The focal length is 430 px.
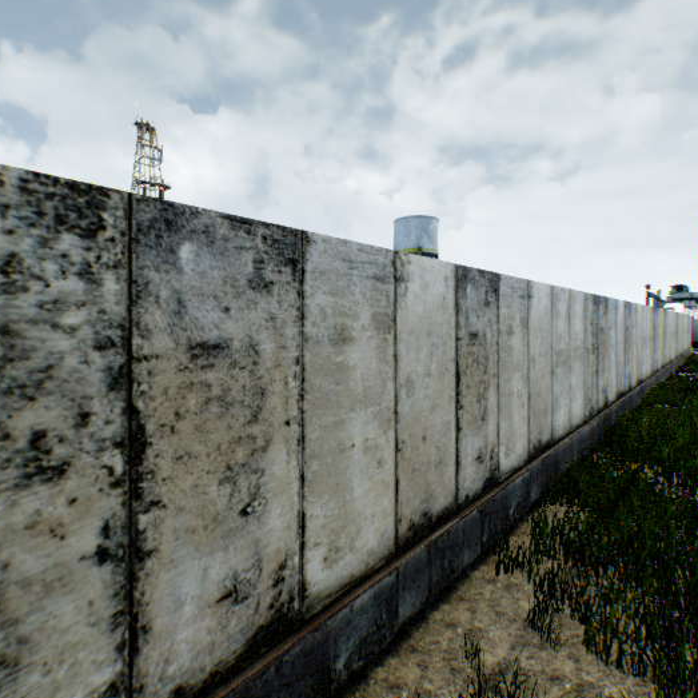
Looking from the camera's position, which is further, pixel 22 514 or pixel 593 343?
pixel 593 343

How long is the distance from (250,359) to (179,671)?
1.85 meters

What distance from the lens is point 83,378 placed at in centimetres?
211

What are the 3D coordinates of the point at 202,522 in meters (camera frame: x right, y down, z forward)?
(-0.89, 1.04, 2.65)

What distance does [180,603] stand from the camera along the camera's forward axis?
2.58 meters

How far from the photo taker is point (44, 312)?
1.97m

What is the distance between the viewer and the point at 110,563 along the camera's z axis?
2267 millimetres

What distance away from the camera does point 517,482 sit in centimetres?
654

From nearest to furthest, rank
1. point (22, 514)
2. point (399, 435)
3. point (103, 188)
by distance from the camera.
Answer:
point (22, 514), point (103, 188), point (399, 435)

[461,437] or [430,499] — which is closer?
[430,499]

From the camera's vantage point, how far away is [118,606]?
7.59ft

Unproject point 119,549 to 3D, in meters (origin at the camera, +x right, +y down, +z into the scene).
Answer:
(-1.20, 1.04, 2.30)

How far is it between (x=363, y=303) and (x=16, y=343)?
2.46m

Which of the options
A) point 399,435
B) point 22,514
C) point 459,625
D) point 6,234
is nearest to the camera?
point 6,234

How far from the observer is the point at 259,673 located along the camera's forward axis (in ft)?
9.83

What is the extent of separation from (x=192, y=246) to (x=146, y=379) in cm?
81

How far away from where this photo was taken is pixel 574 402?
9.07 metres

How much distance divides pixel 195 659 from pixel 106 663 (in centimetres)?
56

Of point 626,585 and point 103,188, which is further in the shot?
point 626,585

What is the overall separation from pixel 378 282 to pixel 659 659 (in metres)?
4.12

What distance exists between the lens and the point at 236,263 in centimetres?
274

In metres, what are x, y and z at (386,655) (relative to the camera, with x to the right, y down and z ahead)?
(0.35, 2.85, 4.18)

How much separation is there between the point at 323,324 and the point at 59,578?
2.15 metres
